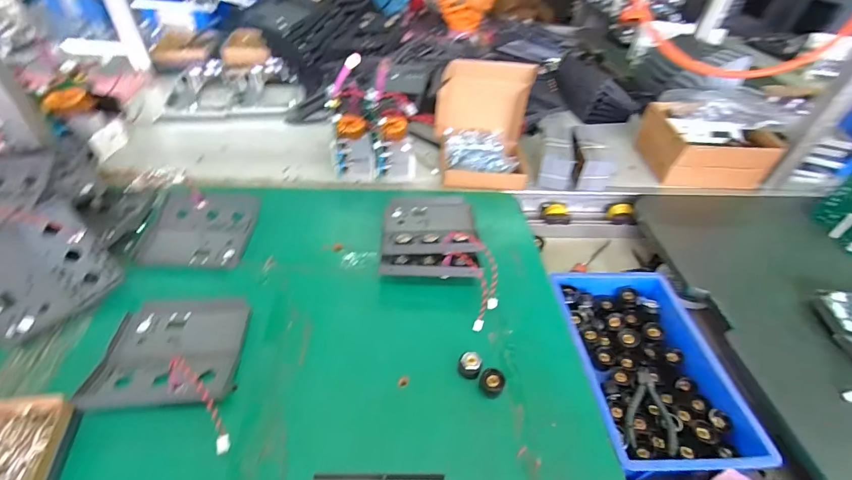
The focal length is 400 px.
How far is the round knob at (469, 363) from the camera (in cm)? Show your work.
Endpoints: (470, 351), (470, 379)
Real size ≈ 3.6 cm
Size in the image = 379 - 351 = 28 px
Distance from the camera = focal length * real size / size in the image = 400 * 3.6 / 28 = 51.4 cm
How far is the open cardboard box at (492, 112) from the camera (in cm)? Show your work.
Endpoints: (485, 60), (485, 189)
Real size ≈ 25.7 cm
Size in the image = 189 - 60 = 129 px
Distance from the camera = focal length * real size / size in the image = 400 * 25.7 / 129 = 79.7 cm
